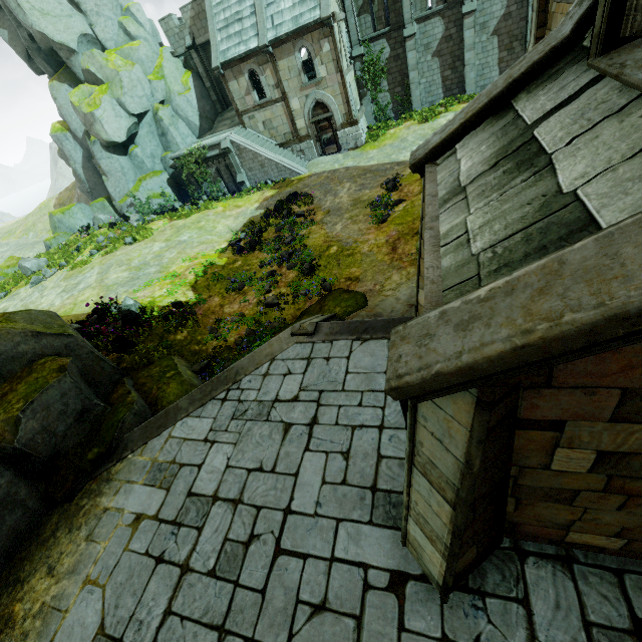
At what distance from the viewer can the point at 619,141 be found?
2.32m

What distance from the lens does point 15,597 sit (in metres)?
6.13

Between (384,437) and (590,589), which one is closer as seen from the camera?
(590,589)

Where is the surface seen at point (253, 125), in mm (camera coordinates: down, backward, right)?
(-14977, -24641, -5198)

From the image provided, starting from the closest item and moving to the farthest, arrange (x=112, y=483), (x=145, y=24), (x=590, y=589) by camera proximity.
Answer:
(x=590, y=589), (x=112, y=483), (x=145, y=24)

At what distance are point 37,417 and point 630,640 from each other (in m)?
10.8

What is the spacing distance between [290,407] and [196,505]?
2.61 m

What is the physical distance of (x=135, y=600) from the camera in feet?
17.8

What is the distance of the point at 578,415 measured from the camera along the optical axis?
231 centimetres

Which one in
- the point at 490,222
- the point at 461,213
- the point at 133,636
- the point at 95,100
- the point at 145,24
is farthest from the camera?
the point at 145,24

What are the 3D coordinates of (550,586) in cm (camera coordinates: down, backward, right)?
(333, -403, 288)

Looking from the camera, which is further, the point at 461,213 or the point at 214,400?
the point at 214,400

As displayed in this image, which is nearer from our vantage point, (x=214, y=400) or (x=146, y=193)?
(x=214, y=400)

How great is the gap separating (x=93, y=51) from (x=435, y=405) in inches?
1308

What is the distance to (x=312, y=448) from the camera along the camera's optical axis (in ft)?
21.0

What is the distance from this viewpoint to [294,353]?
8555 mm

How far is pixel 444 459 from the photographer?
9.33ft

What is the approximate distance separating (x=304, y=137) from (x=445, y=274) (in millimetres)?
25254

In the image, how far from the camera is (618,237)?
5.31 feet

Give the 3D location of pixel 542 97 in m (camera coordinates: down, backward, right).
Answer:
(-2.50, -3.59, 2.47)

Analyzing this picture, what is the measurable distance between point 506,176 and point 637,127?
992 mm

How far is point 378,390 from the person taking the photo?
690cm

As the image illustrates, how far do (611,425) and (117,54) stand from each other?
35.2 meters
